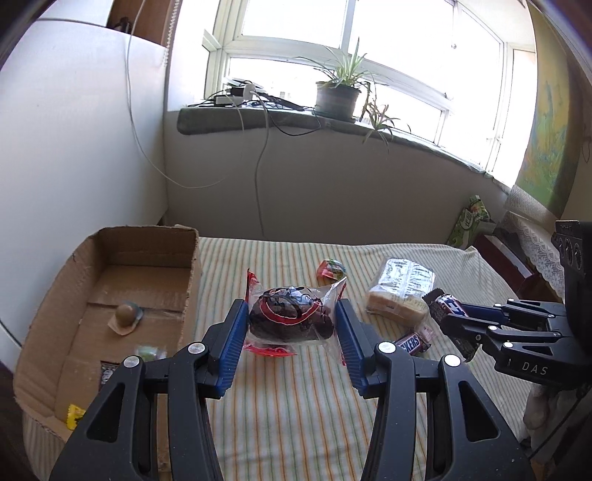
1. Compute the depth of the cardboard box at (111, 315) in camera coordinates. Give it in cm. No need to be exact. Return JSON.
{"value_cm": 20}
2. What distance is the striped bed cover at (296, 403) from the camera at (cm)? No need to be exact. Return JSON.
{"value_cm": 17}
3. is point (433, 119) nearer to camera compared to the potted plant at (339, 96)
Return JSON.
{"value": false}
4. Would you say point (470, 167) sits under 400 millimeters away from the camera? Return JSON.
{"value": false}
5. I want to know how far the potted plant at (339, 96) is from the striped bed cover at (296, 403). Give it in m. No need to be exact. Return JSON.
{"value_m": 0.71}
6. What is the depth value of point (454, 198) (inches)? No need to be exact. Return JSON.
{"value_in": 31}
